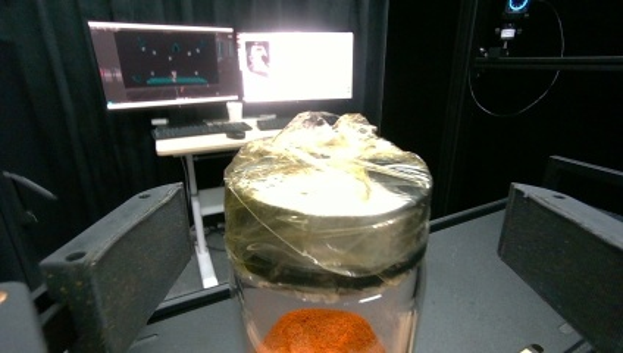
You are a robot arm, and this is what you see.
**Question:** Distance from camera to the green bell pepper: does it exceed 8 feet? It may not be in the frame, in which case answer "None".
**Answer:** None

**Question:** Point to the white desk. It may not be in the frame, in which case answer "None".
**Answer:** <199, 140>

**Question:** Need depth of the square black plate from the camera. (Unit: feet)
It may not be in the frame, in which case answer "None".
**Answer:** None

